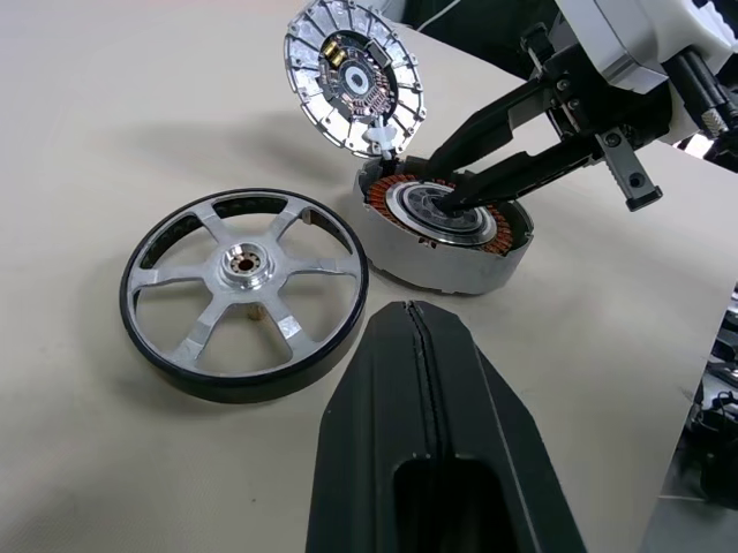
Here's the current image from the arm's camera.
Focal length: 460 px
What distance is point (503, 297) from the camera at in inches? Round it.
~9 inches

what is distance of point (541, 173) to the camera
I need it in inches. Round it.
~8 inches

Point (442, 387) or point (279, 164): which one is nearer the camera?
point (442, 387)

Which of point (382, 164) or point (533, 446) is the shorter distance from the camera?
point (533, 446)

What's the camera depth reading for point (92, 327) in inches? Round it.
~6 inches

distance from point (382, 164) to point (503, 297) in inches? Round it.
~4 inches

